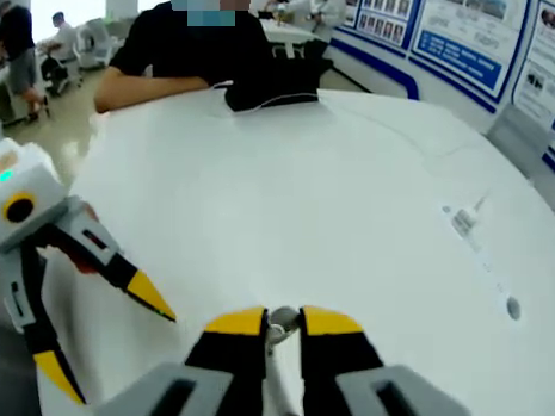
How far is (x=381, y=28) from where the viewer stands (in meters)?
2.343

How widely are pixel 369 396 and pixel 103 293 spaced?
0.853 ft

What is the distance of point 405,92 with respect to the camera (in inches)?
91.58

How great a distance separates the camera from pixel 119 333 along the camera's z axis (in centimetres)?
18.2

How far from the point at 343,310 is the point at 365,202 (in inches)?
6.81

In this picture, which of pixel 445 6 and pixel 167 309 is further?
pixel 445 6

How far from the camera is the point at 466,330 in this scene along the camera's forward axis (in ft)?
0.697

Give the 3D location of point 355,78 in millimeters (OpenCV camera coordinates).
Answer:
(1124, -1876, 3164)

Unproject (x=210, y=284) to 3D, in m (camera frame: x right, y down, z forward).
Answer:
(-0.067, 0.077, 0.237)

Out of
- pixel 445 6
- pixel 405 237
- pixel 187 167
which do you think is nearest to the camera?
pixel 405 237

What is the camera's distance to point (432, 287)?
0.255 metres

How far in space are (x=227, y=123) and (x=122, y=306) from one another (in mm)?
373

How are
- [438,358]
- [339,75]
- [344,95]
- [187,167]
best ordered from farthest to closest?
[339,75] → [344,95] → [187,167] → [438,358]

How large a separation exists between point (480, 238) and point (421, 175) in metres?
0.167

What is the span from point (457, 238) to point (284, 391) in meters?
0.326

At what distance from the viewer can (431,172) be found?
432 mm

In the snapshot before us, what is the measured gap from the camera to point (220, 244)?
27.2 centimetres

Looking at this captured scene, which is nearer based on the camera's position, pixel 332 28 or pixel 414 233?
pixel 414 233

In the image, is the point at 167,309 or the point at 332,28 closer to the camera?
the point at 167,309

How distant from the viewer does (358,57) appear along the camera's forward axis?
2946 mm

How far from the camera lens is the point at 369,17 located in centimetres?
247.1

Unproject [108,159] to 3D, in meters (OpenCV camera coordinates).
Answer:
(-0.285, -0.076, 0.346)

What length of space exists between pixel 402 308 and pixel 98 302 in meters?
0.323
